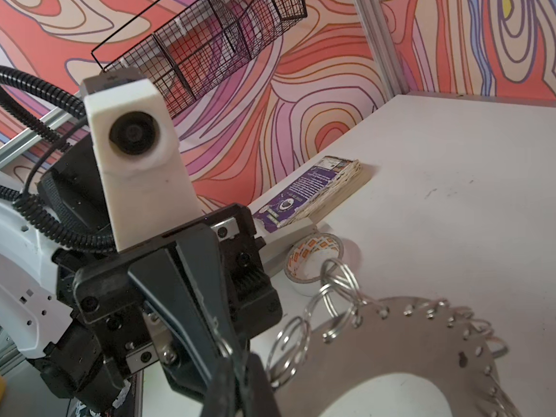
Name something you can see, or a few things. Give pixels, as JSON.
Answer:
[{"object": "keyring", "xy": [341, 279]}, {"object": "tape roll", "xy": [319, 261]}]

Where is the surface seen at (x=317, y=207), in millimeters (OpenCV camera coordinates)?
(62, -3, 560)

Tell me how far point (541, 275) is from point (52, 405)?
71.0cm

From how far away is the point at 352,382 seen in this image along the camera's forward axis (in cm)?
12.2

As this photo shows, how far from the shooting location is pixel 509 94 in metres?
0.604

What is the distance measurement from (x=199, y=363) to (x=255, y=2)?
0.665 m

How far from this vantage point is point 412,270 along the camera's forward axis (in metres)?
0.413

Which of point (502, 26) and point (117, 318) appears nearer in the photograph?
point (117, 318)

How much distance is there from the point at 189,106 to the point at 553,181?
1.916 feet

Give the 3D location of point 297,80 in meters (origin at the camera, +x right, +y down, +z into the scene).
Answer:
(0.039, -0.275, 0.736)

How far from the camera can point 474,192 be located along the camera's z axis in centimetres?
46.1

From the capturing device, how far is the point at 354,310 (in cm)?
11.7

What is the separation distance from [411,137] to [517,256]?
304mm

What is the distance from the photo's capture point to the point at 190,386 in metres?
0.139

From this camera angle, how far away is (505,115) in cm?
55.2

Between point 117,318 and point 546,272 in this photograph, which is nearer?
point 117,318

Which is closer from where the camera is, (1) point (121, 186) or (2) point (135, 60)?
(1) point (121, 186)

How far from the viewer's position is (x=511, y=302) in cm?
34.2
